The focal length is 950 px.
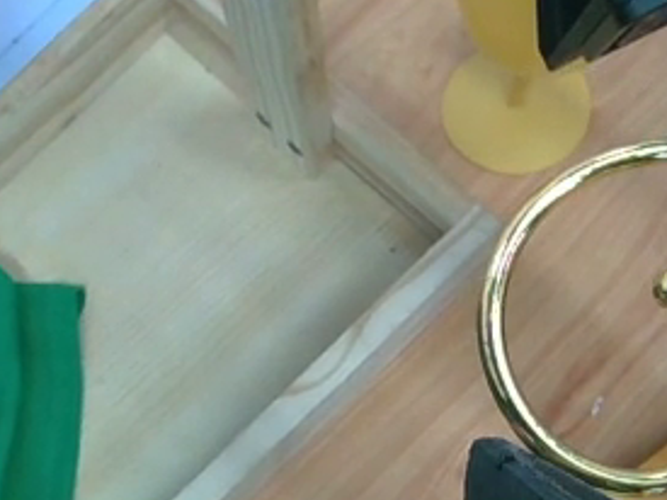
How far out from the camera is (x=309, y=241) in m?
0.499

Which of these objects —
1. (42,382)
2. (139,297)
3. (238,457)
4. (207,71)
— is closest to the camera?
(238,457)

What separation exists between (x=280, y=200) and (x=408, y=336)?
4.04 inches

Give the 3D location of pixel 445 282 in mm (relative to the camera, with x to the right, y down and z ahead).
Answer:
(50, 16, 447)

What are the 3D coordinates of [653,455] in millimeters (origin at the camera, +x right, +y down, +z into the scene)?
(147, 96, 457)

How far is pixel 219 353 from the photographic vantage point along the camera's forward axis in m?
0.483

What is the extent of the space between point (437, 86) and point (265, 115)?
0.321 ft

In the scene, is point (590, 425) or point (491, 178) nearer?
point (590, 425)

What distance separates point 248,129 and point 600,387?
0.731ft

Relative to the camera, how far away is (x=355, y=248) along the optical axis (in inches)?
19.54

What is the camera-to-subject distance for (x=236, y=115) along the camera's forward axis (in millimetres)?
524

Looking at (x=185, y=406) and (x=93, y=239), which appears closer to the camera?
(x=185, y=406)

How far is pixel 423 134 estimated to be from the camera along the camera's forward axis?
0.521 m

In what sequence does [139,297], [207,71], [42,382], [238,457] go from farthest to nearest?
[207,71] > [139,297] > [42,382] > [238,457]

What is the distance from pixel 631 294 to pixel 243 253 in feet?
0.633

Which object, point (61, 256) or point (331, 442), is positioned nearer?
point (331, 442)

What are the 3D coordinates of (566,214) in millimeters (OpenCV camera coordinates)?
(115, -16, 502)

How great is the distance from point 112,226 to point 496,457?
1.305 ft

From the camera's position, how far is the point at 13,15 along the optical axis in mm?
560

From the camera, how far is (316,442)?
18.52 inches

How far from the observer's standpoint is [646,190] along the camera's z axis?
1.655 ft

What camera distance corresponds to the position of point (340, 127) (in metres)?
0.470

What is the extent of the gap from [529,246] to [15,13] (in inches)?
12.86
